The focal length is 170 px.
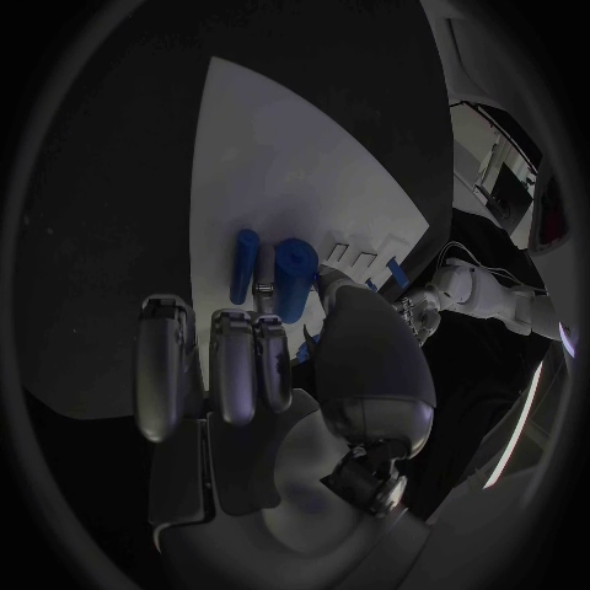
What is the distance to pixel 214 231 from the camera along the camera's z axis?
8.8 cm

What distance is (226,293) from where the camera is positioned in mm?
127

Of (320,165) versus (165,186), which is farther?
(320,165)

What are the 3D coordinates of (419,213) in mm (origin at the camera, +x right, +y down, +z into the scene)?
(198, -100, 198)

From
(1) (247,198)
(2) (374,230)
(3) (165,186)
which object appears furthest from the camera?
(2) (374,230)

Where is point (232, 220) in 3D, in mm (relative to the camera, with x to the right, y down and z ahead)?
(-33, -34, 89)

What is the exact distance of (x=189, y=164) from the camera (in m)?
0.060

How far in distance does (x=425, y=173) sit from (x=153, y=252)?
273 millimetres

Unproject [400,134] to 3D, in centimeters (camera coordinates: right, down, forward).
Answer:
(8.8, -10.4, 9.3)

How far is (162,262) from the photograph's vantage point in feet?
0.283

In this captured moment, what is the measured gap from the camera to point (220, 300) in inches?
5.08

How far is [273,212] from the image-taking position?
3.88 inches

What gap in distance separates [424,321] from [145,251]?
0.471m

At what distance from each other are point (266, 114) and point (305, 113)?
0.021 m

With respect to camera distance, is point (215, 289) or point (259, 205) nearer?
point (259, 205)

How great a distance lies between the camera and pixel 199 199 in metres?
0.071

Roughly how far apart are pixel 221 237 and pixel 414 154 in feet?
0.604

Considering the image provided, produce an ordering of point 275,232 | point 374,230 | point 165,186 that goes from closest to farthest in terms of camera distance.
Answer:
point 165,186 → point 275,232 → point 374,230

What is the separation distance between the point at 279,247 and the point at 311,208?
3.2 cm

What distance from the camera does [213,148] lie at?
0.192 ft

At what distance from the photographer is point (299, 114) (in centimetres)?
6.4

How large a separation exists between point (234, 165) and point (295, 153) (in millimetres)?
34
